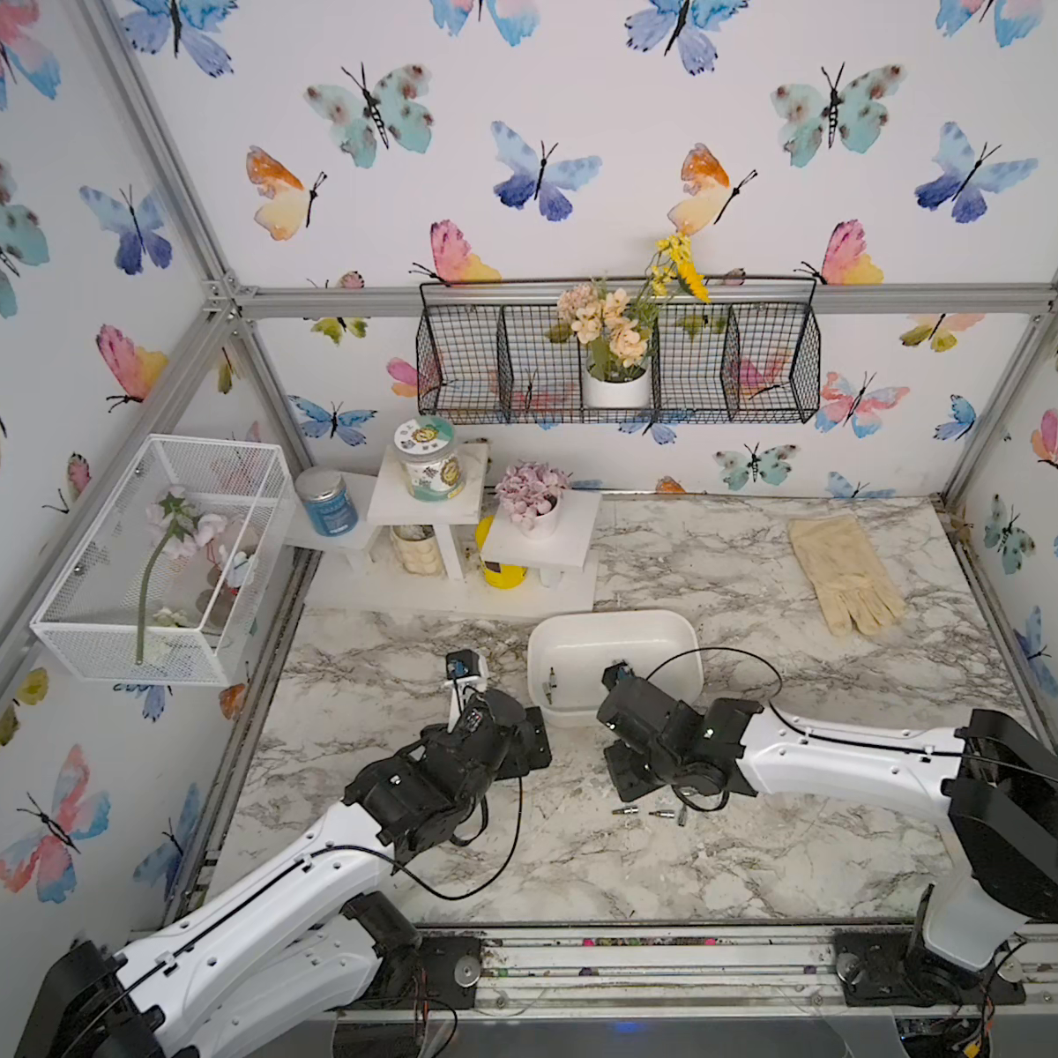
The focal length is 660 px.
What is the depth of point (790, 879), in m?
0.82
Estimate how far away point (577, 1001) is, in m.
0.74
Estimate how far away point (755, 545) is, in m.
1.17
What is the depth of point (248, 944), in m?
0.45
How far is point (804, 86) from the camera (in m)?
0.78
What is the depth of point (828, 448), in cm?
117.5
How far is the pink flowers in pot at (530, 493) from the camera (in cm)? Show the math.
Endpoints: (500, 481), (561, 505)
True size ≈ 8.7 cm
Apparent size = √((561 − 500)² + (505 − 481)²) = 66 px
Distance from the camera = focal length × true size / apparent size = 660 × 8.7 / 66 = 87.0 cm
